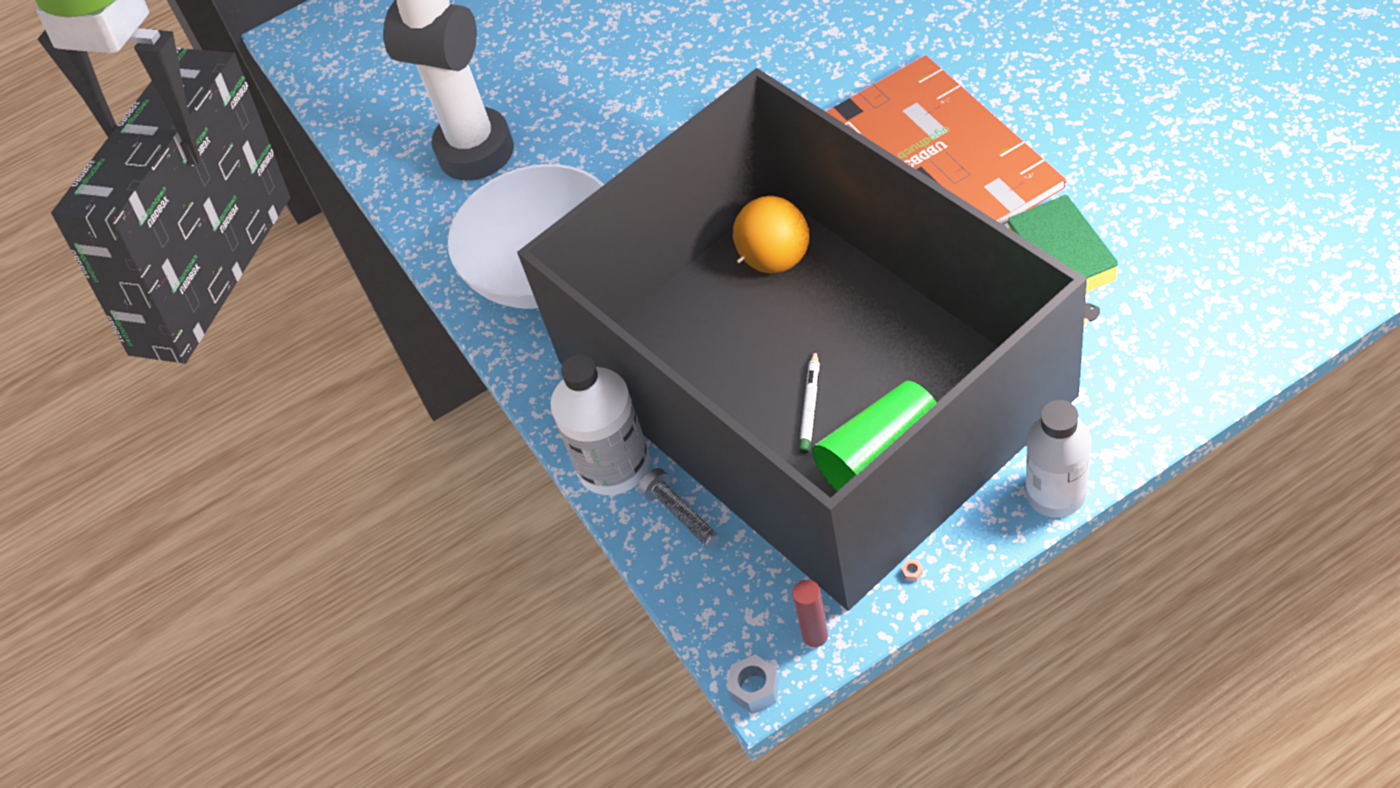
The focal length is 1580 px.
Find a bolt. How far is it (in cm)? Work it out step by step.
Pixel: (676, 505)
Edge pixels: (645, 474), (714, 544)
Size in the image = sqrt((714 - 645)^2 + (544 - 474)^2) = 98 px
Real size: about 9.2 cm
Depth = focal length * real size / size in the image = 1580 * 9.2 / 98 = 148.3 cm
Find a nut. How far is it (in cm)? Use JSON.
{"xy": [912, 565], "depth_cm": 136.1}
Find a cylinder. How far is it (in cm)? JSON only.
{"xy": [810, 613], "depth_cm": 128.4}
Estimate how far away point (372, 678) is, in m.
2.341
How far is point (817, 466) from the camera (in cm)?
141.2
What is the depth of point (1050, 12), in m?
1.730
